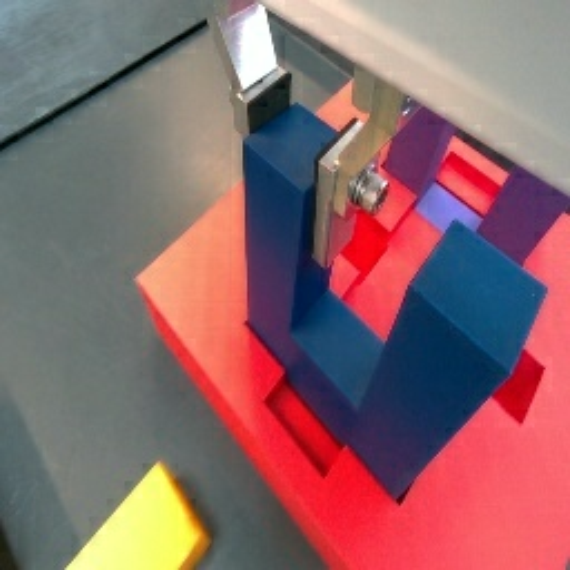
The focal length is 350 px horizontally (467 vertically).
* **length (the blue block at pixel x=462, y=328):** 9.4 centimeters
* **the red board at pixel x=497, y=495 z-depth:** 16.1 centimeters
* **the blue block at pixel x=462, y=328 z-depth:** 9.9 centimeters
